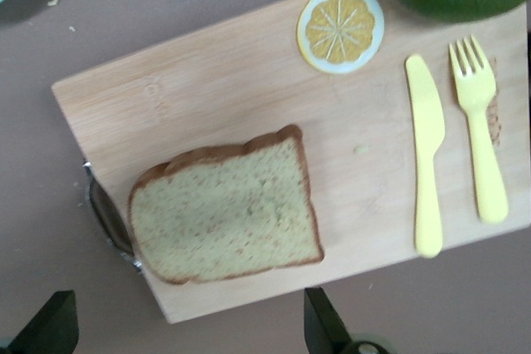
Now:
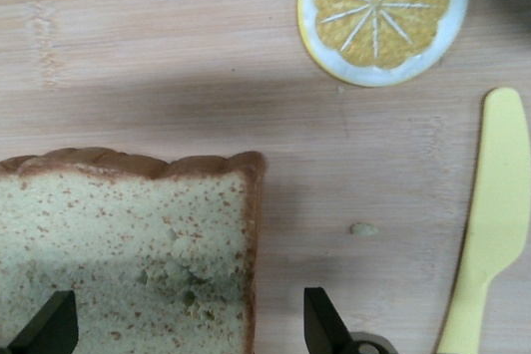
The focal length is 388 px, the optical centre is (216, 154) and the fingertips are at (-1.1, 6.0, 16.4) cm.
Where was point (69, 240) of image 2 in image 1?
[202, 204]
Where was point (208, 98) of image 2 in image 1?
[259, 102]
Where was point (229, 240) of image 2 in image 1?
[293, 176]
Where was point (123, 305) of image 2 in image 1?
[240, 232]
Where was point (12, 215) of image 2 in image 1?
[165, 201]
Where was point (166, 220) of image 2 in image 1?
[256, 176]
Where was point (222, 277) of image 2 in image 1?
[293, 198]
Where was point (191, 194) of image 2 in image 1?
[267, 157]
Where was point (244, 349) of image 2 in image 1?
[313, 235]
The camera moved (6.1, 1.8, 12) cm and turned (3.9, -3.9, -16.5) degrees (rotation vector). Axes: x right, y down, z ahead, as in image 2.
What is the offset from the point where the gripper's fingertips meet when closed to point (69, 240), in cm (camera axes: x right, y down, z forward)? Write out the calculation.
In image 1: (202, 204)
Lens distortion: small
With the camera's turn undone = (202, 204) rotated by (-3.9, 3.9, 16.5) degrees = (210, 228)
Disparity in x = 210 - 69 = 141 px
Pixels from centre = 210 - 216 = -6 px
Depth = (focal length * move right - pixels from centre * move ahead) / disparity = (388 * 6.1 - (-6) * 12) / 141 = (2366.8 - (-72)) / 141 = 2438.8 / 141 = 17.3 cm
Right of the camera = (x - centre x) * depth / focal length = (69 - 216) * 17.3 / 388 = -6.6 cm
Down from the camera = (y - centre y) * depth / focal length = (240 - 154) * 17.3 / 388 = 3.8 cm
From the fingertips = (right, down, depth) - fingertips = (-6.6, 3.8, 17.3) - (-1.1, 6.0, 16.4) = (-5.5, -2.2, 0.9) cm
Between the fingers? no
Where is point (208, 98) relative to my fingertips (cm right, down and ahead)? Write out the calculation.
In image 1: (259, 102)
Lens distortion: small
With the camera's turn undone = (259, 102) rotated by (-3.9, 3.9, 16.5) degrees = (295, 146)
Disparity in x = 295 - 208 = 87 px
Pixels from centre = 295 - 216 = 79 px
Depth = (focal length * move right - pixels from centre * move ahead) / disparity = (388 * 6.1 - 79 * 12) / 87 = (2366.8 - 948) / 87 = 1418.8 / 87 = 16.3 cm
Right of the camera = (x - centre x) * depth / focal length = (208 - 216) * 16.3 / 388 = -0.3 cm
Down from the camera = (y - centre y) * depth / focal length = (98 - 154) * 16.3 / 388 = -2.4 cm
From the fingertips = (right, down, depth) - fingertips = (-0.3, -2.4, 16.3) - (-1.1, 6.0, 16.4) = (0.8, -8.4, -0.1) cm
Between the fingers? no
